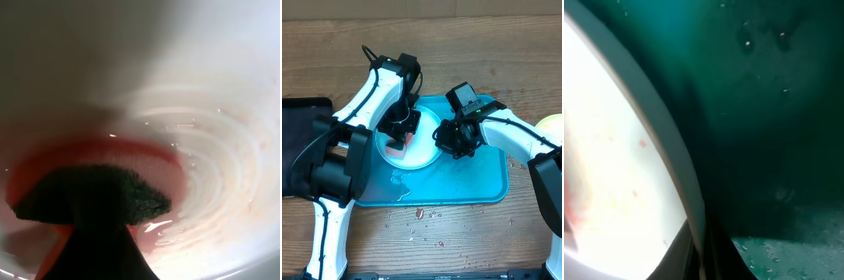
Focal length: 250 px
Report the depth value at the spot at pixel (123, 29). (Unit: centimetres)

6.2

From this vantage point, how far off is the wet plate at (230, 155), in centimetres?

9.0

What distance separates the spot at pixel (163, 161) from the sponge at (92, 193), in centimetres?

2.6

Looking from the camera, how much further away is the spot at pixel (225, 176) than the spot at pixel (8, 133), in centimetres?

2.5

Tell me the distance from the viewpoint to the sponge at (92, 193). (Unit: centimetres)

7.9

